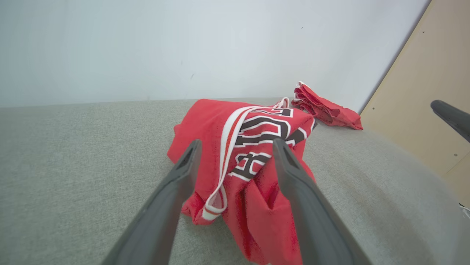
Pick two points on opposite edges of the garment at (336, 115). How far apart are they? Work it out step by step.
Real span ≈ 19.1 cm
Edges: (294, 92), (361, 129)
Apparent span = sqrt((361 - 294)^2 + (129 - 92)^2) = 77 px
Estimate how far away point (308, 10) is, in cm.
56.3
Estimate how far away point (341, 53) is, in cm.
75.2
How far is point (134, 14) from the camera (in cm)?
36.7
